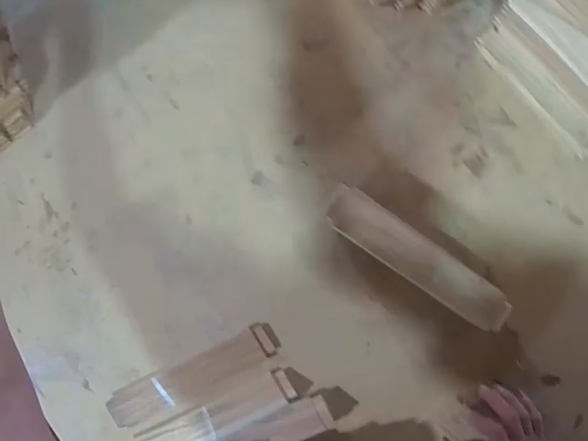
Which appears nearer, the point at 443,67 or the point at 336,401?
the point at 336,401

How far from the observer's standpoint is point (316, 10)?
618mm

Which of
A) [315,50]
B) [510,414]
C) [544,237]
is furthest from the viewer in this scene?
[315,50]

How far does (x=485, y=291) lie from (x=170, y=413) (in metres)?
0.41

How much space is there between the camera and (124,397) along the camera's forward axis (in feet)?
1.72

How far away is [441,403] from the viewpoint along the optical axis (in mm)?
511

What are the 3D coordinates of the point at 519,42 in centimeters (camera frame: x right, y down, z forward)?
(33.2, -26.0, 56.8)

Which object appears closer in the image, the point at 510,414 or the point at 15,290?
the point at 510,414

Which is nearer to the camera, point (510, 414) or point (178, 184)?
point (510, 414)

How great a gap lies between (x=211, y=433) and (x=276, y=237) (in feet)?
0.86

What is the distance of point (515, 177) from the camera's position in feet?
1.87

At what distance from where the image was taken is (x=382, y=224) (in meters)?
0.49

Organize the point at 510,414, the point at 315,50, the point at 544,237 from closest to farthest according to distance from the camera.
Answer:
the point at 510,414 → the point at 544,237 → the point at 315,50

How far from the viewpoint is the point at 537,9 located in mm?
492

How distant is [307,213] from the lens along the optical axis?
0.57 meters

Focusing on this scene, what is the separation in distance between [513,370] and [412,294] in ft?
0.57

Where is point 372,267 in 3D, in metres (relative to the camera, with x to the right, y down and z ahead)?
(0.098, 0.060, 0.560)

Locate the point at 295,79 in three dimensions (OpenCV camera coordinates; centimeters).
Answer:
(0.0, -19.4, 60.2)

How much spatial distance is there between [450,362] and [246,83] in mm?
461

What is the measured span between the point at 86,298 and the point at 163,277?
0.12 metres

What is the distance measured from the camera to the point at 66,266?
563mm

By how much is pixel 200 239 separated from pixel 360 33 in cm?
36.5

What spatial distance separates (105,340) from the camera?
21.14 inches
